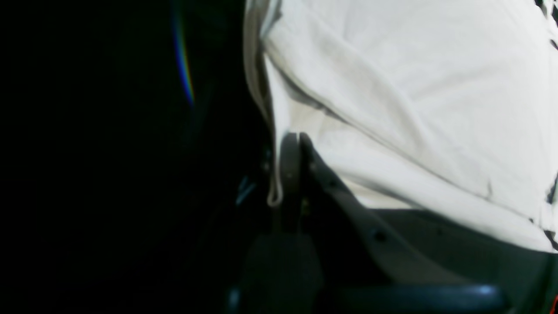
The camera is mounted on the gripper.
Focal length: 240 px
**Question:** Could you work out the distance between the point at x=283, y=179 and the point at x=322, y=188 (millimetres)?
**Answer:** 24mm.

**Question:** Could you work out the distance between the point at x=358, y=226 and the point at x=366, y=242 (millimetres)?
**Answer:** 6mm.

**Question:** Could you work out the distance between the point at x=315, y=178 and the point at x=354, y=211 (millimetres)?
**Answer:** 21mm.

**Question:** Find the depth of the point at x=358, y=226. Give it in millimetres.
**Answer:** 66mm.

